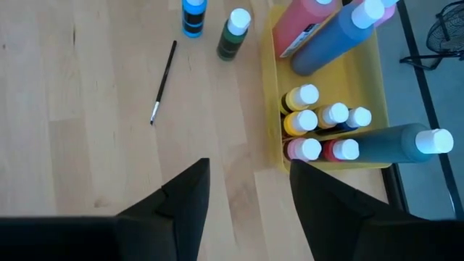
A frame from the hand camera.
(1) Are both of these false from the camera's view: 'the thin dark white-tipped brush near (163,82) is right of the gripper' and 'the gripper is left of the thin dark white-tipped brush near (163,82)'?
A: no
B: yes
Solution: B
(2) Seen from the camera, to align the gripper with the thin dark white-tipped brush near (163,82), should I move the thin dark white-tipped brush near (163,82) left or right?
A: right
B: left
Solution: A
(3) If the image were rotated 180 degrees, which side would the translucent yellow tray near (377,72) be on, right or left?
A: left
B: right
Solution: A
